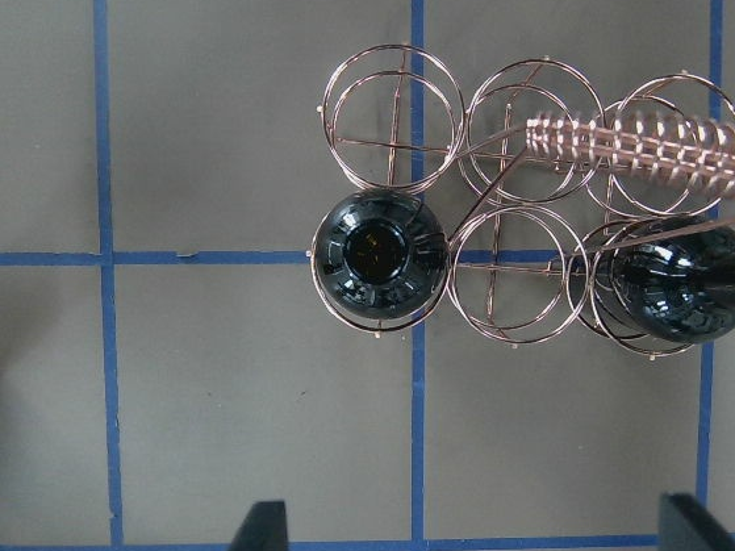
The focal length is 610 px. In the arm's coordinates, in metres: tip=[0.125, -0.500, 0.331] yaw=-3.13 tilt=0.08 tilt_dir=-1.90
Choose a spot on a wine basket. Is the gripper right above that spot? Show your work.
Wine basket: pixel (495, 271)
Where the gripper would land: (429, 350)
Gap right in the picture ≈ 0.053 m
Gap up in the picture ≈ 0.063 m
Picture right, in the arm's axes = (cos(yaw), sin(yaw)) = (cos(-3.13), sin(-3.13)) = (-1.000, -0.012)
Picture up, in the arm's axes = (-sin(yaw), cos(yaw)) = (0.012, -1.000)
Move = gap right × picture right + gap up × picture up = 0.053 × (-1.000, -0.012) + 0.063 × (0.012, -1.000) = (-0.052, -0.064) m
Target = tip + move = (0.125, -0.500) + (-0.052, -0.064) = (0.073, -0.564) m
Distance to move = √((-0.052)² + (-0.064)²) = 0.082 m
Lined up (within 0.02 m)? 0.082 ≥ 0.02, so no
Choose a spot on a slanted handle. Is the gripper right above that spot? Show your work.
Slanted handle: pixel (684, 147)
Where the gripper would land: (429, 350)
Gap right in the picture ≈ 0.058 m
Gap up in the picture ≈ 0.094 m
Picture right, in the arm's axes = (cos(yaw), sin(yaw)) = (cos(-3.13), sin(-3.13)) = (-1.000, -0.012)
Picture up, in the arm's axes = (-sin(yaw), cos(yaw)) = (0.012, -1.000)
Move = gap right × picture right + gap up × picture up = 0.058 × (-1.000, -0.012) + 0.094 × (0.012, -1.000) = (-0.057, -0.095) m
Target = tip + move = (0.125, -0.500) + (-0.057, -0.095) = (0.068, -0.595) m
Distance to move = √((-0.057)² + (-0.095)²) = 0.111 m
Lined up (within 0.02 m)? 0.111 ≥ 0.02, so no
